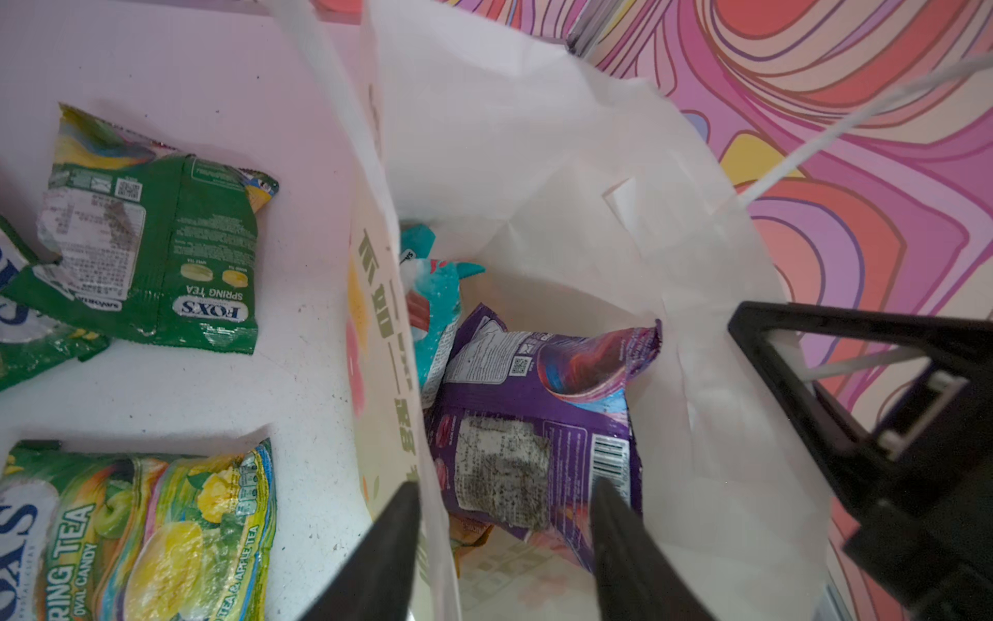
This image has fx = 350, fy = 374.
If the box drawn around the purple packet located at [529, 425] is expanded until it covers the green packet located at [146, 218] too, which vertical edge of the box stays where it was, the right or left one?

Right.

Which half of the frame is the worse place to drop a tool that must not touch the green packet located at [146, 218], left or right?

Left.

